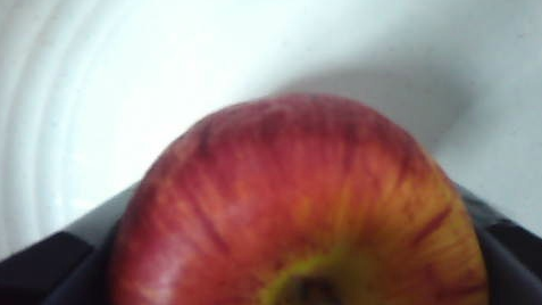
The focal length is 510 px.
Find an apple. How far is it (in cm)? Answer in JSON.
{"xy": [292, 206], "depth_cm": 7.6}
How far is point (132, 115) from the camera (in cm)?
14.2
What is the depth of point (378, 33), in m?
0.138
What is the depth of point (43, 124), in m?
0.138
